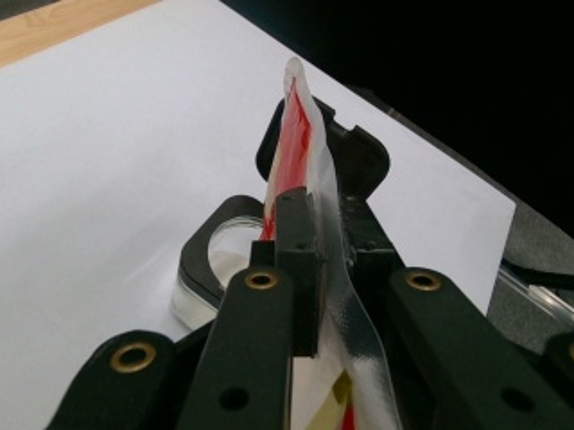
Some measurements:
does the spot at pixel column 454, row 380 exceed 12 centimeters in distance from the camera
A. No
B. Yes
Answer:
A.
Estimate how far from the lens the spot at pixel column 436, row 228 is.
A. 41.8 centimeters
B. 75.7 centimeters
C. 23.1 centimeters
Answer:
A.
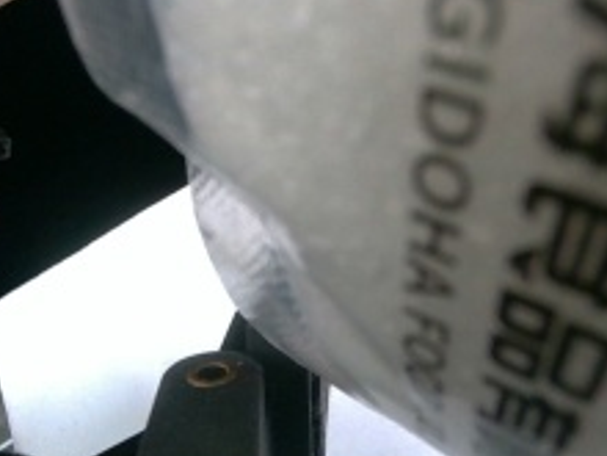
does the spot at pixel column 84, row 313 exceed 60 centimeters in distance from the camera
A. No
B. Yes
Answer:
A.
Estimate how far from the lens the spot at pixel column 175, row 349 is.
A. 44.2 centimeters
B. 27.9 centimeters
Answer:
B.
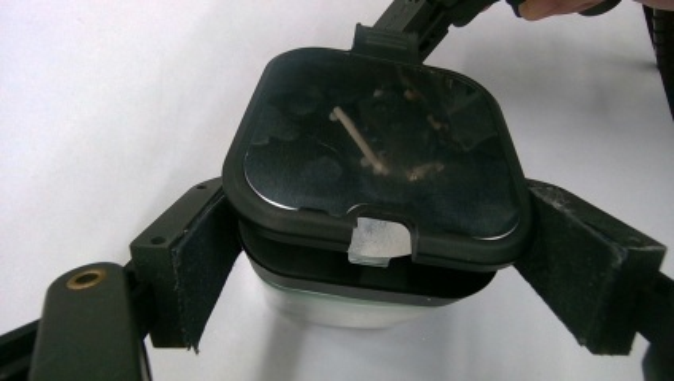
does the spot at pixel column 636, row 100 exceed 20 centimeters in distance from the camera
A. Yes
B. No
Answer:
A.
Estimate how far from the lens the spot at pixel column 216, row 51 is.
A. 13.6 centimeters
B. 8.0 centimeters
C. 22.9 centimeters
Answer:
C.
